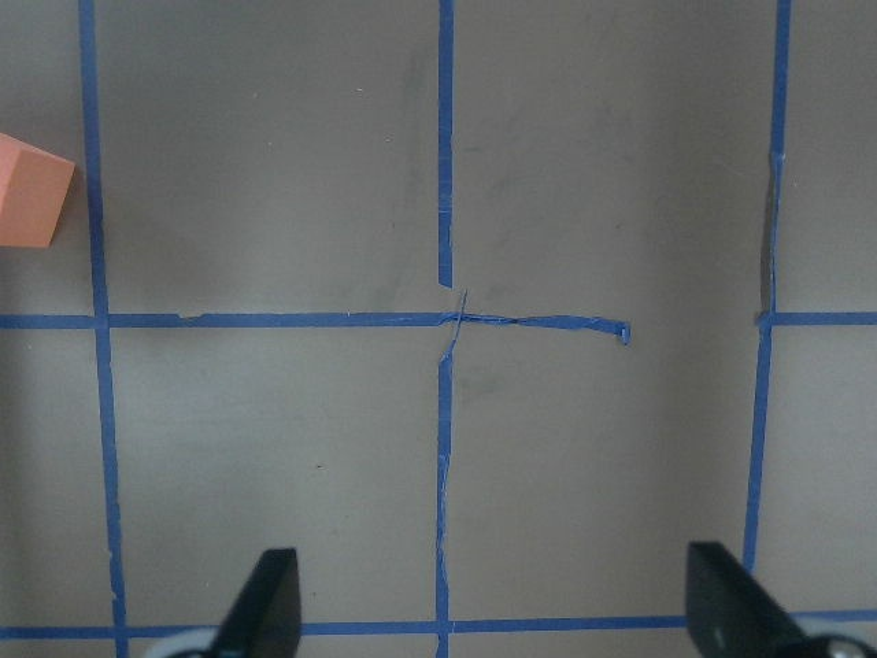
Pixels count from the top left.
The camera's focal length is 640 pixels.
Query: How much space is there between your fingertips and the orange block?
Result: 38.6 centimeters
